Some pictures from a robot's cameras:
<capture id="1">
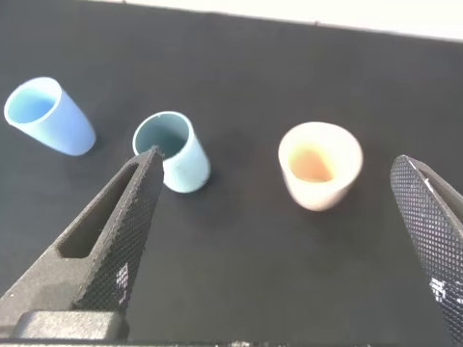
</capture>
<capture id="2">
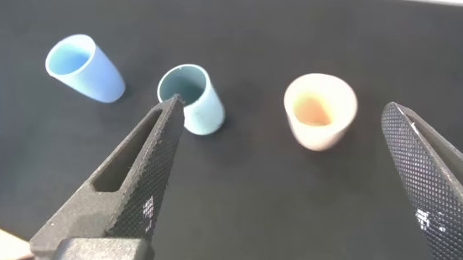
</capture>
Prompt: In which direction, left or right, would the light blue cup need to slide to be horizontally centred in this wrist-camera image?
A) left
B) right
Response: B

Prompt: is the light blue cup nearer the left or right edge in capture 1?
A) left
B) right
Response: A

